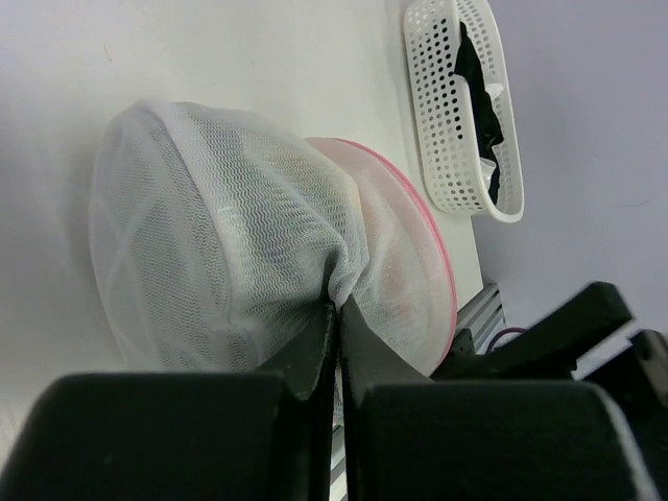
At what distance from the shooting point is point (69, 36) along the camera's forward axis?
221 mm

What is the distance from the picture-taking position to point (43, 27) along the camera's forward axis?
211 mm

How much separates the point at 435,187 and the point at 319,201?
0.442 meters

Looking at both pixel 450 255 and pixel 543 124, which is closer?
pixel 450 255

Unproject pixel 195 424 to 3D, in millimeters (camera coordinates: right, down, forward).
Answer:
(-11, 13, 31)

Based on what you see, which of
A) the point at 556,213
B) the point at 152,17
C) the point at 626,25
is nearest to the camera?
the point at 152,17

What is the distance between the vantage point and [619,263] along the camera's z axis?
67.2cm

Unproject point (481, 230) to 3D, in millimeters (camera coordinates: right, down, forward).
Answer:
(273, -43, 787)

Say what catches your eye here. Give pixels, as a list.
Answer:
- white mesh laundry bag [209, 230]

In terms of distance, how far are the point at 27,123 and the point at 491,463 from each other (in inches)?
9.90

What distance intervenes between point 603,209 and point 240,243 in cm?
71.1

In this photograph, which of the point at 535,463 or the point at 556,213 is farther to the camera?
the point at 556,213

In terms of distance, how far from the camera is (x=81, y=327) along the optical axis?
0.688ft

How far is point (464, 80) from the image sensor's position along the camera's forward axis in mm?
495

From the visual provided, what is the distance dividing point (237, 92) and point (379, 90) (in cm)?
23.9

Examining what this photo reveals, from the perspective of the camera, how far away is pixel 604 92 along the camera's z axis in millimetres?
628

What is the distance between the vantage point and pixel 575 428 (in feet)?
0.101

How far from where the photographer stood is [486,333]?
27.80 inches
